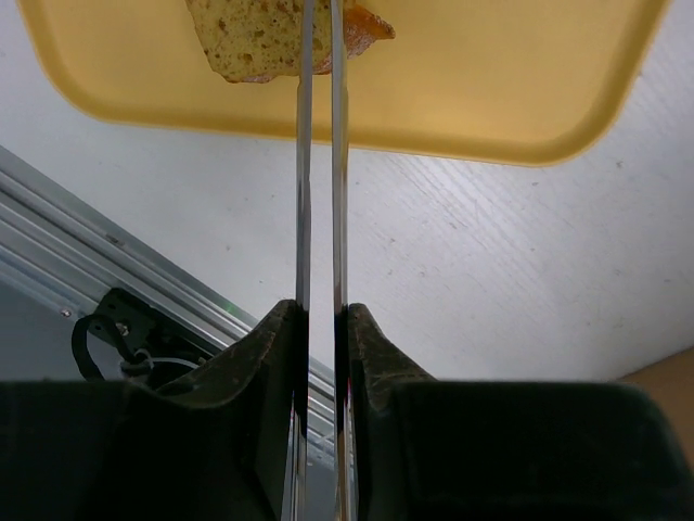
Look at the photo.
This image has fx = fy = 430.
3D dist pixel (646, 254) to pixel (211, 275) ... 30.0 cm
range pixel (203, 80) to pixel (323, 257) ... 13.5 cm
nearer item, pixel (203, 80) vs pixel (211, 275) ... pixel (203, 80)
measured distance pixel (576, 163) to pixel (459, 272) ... 9.9 cm
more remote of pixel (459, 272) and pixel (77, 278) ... pixel (77, 278)
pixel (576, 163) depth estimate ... 23.4 cm
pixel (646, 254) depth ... 26.1 cm
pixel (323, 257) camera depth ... 30.3 cm
